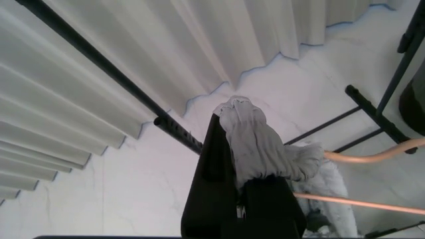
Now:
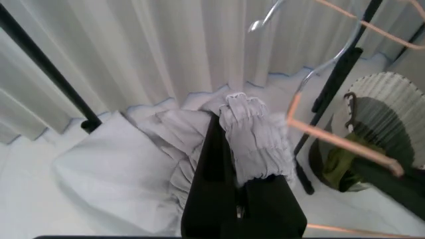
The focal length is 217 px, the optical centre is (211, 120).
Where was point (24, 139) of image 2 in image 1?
[111, 148]
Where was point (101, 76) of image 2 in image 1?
[157, 78]
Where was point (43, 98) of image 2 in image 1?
[116, 111]
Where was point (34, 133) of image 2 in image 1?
[118, 142]
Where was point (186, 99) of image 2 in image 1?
[239, 80]
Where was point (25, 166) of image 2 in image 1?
[118, 171]
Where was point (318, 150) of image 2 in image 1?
[414, 99]
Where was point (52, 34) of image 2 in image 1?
[109, 51]
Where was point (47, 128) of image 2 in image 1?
[126, 136]
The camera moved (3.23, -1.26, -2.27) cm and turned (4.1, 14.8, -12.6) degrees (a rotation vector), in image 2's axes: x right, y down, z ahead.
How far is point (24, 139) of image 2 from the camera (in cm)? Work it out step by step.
Match in image 1: (111, 148)
Lens distortion: small
Corrected for the turn = (111, 148) rotated by (-4.1, -14.8, 12.6) degrees = (24, 137)
Disparity in y = 137 - 139 = -2 px, too small to triangulate
Depth ~ 138.1 cm
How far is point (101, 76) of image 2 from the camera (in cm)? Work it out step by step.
Match in image 1: (157, 78)
Lens distortion: small
Corrected for the turn = (157, 78) rotated by (-4.1, -14.8, 12.6) degrees = (104, 72)
Disparity in y = 72 - 76 = -4 px, too small to triangulate
Depth ~ 119.9 cm
